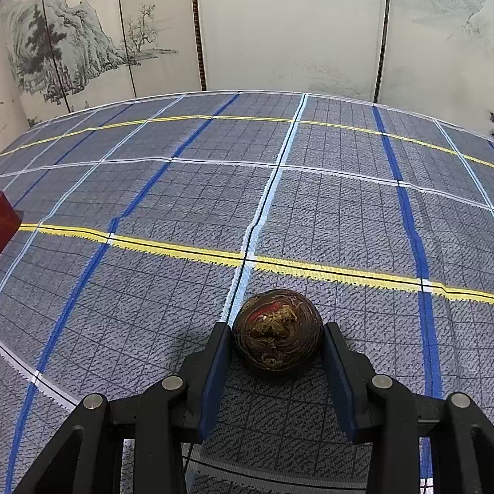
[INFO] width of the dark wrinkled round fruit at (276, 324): 4cm
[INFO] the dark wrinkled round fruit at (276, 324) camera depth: 10cm
